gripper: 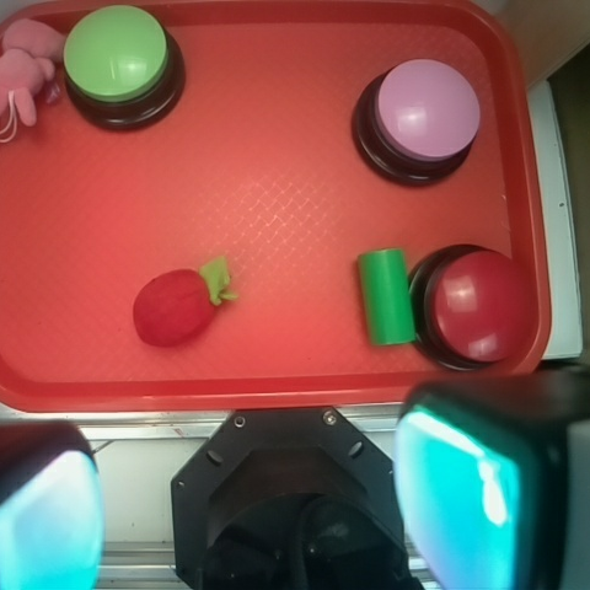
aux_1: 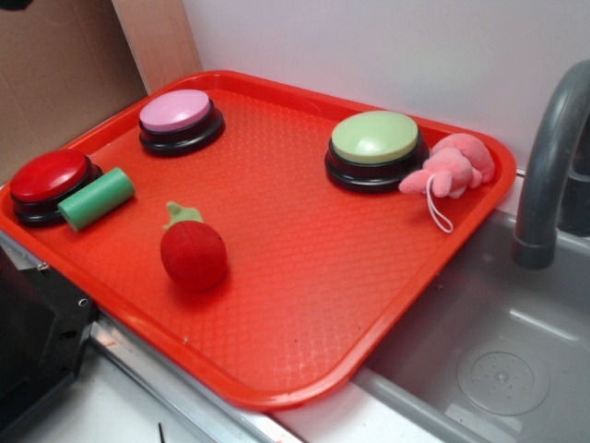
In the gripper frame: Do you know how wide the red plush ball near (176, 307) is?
5.3 cm

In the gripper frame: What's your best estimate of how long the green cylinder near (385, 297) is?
6.3 cm

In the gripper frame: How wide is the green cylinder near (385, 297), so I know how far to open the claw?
2.9 cm

